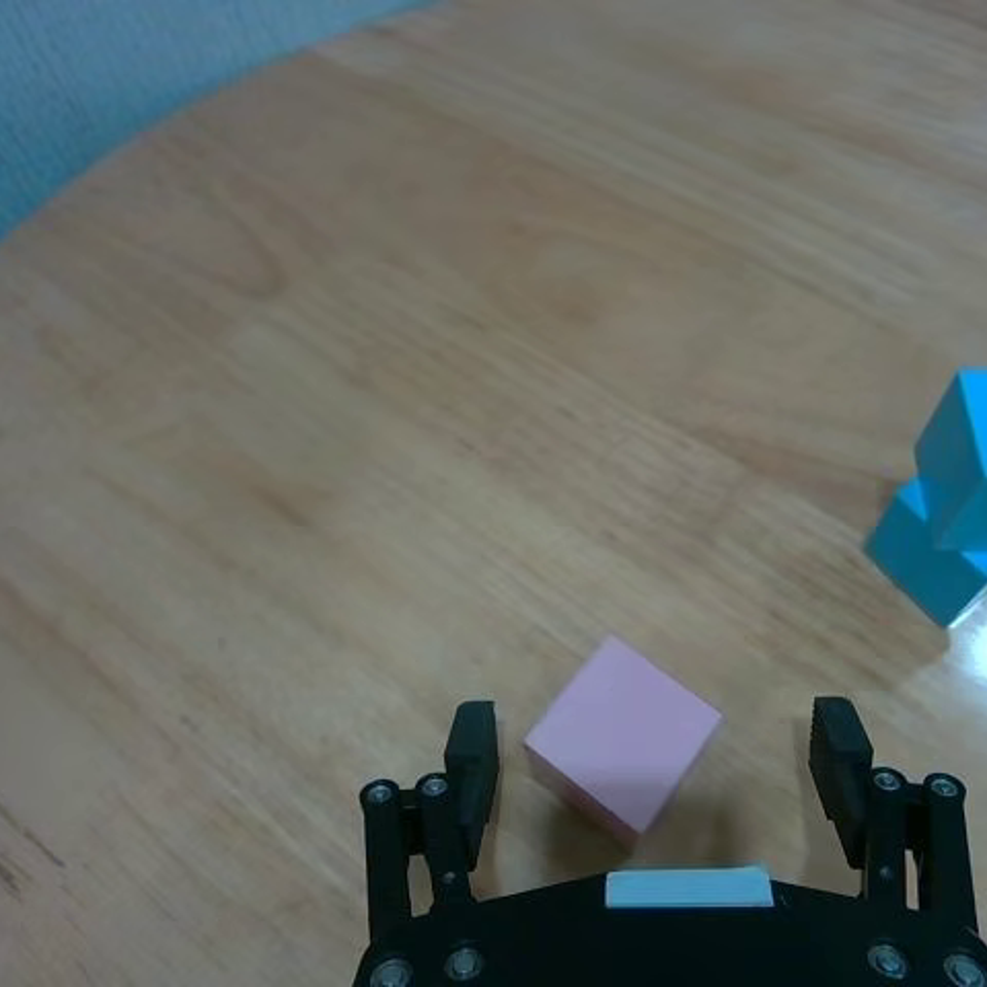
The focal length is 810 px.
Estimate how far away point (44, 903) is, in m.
0.175
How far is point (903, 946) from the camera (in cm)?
9.7
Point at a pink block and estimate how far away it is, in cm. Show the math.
Position in the image: (624, 730)
Endpoints: (576, 796), (669, 676)
Size in pixels = √((669 − 576)² + (796 − 676)²) = 152 px
True size ≈ 3.1 cm
Depth = focal length × true size / size in pixels = 810 × 3.1 / 152 = 16.5 cm
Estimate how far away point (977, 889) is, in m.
0.179
